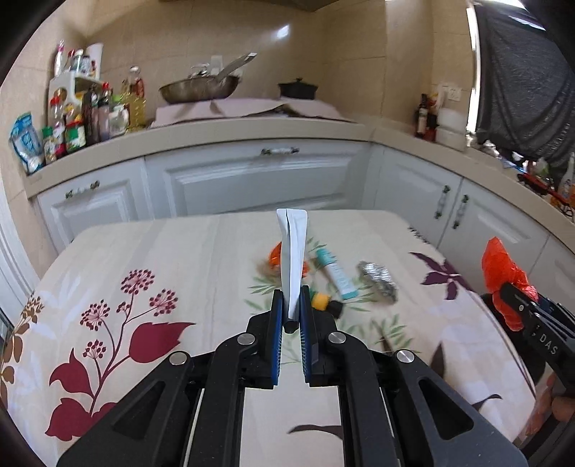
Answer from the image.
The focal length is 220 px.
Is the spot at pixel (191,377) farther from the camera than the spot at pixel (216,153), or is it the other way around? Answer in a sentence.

From the camera's viewpoint, the farther of the spot at pixel (191,377) and the spot at pixel (216,153) is the spot at pixel (216,153).

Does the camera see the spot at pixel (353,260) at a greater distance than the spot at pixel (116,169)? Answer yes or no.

No

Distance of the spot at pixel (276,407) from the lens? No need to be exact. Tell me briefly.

The depth of the spot at pixel (276,407) is 6 inches.

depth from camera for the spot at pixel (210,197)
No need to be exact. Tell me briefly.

The depth of the spot at pixel (210,197) is 24 inches.

